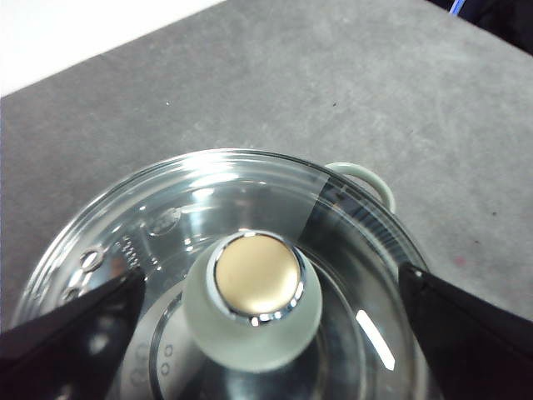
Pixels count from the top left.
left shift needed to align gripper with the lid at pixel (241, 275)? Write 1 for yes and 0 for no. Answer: 1
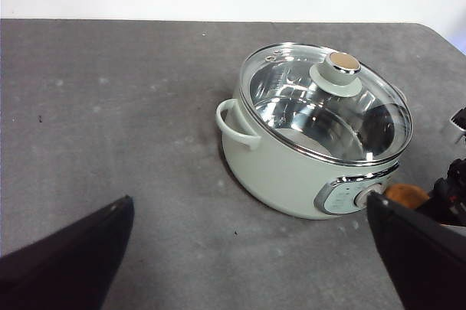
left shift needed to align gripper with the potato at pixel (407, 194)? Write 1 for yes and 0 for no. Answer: 0
